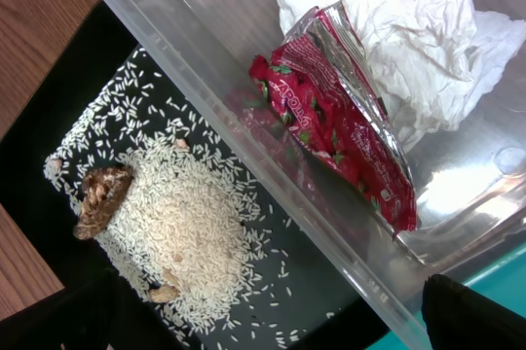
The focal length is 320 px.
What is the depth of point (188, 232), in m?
0.242
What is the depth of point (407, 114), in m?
0.170
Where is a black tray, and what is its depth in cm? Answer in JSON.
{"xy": [102, 44], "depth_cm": 22.3}
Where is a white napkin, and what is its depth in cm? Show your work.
Pixel: (440, 45)
Endpoints: (373, 76), (513, 20)
Apparent span = √((513 - 373)² + (76 - 20)²) = 151 px
True span ≈ 7.5 cm
Distance from the camera = focal length × true span / apparent span = 320 × 7.5 / 151 = 15.9 cm
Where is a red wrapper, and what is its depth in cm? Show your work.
Pixel: (302, 83)
Endpoints: (289, 40), (398, 231)
Apparent span = √((398 - 289)² + (231 - 40)²) = 220 px
True span ≈ 11.5 cm
Distance from the camera = focal length × true span / apparent span = 320 × 11.5 / 220 = 16.7 cm
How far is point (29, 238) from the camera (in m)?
0.234
